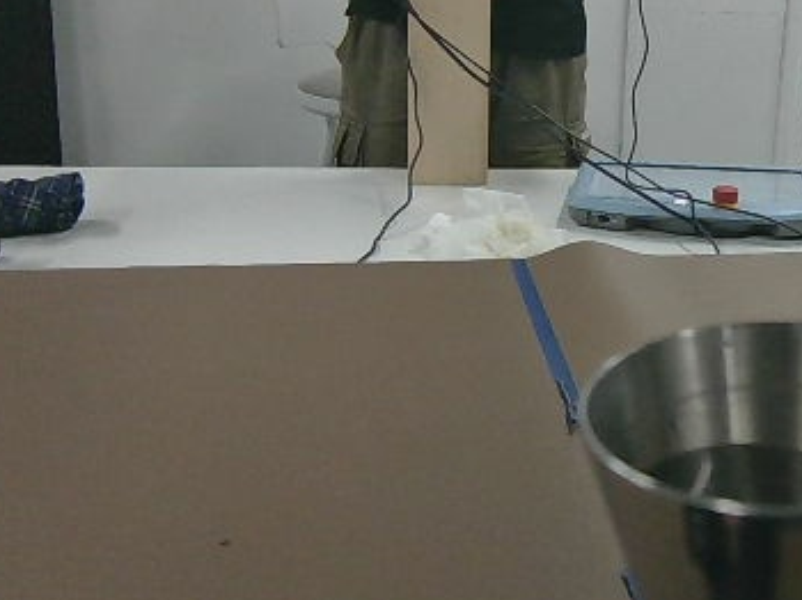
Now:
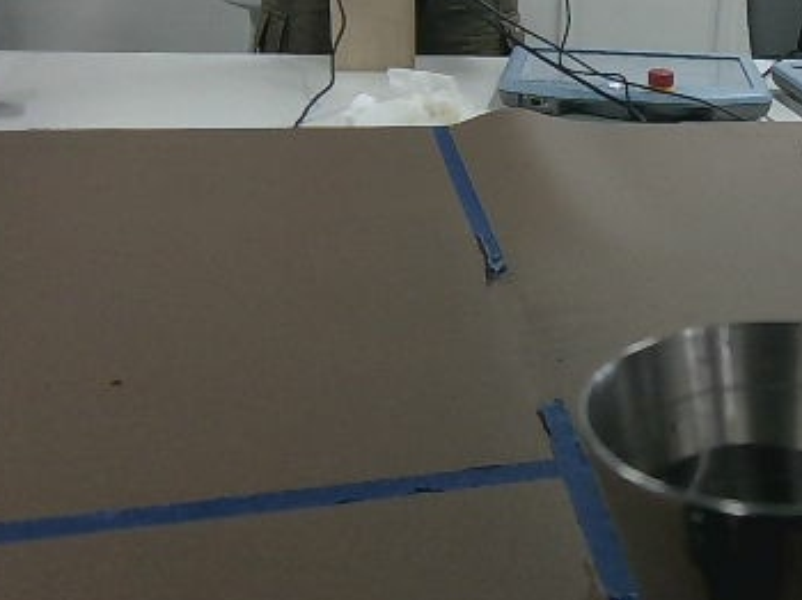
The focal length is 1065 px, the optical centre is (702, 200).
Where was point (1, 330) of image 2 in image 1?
[116, 484]
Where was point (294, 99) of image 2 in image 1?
[372, 216]
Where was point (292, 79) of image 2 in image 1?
[369, 194]
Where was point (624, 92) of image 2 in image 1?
[689, 209]
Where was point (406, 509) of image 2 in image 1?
out of view
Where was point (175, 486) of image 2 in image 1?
out of view
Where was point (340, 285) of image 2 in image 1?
[429, 435]
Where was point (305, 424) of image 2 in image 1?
[402, 588]
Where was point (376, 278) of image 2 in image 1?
[463, 427]
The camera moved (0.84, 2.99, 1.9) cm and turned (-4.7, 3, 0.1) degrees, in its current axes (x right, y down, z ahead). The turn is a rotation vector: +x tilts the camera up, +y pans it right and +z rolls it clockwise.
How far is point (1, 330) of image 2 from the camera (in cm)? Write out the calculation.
Match in image 1: (116, 484)
Lens distortion: small
With the camera's turn undone = (116, 484) rotated by (4.7, -3, -0.1) degrees = (53, 400)
Disparity in y = 400 − 330 = 70 px
Pixels from centre = 400 − 200 = 200 px
Depth = (focal length × move down − pixels from centre × move ahead) ÷ disparity = (1065 × 2.99 − 200 × 1.9) ÷ 70 = (3184.35 − 380) ÷ 70 = 2804.35 ÷ 70 = 40.1 cm
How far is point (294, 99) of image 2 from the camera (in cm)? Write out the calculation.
Match in image 1: (372, 216)
Lens distortion: small
With the camera's turn undone = (372, 216) rotated by (4.7, -3, -0.1) degrees = (309, 129)
Disparity in y = 129 − 99 = 30 px
Pixels from centre = 129 − 200 = -71 px
Depth = (focal length × move down − pixels from centre × move ahead) ÷ disparity = (1065 × 2.99 − (-71) × 1.9) ÷ 30 = (3184.35 − (-134.9)) ÷ 30 = 3319.25 ÷ 30 = 110.6 cm
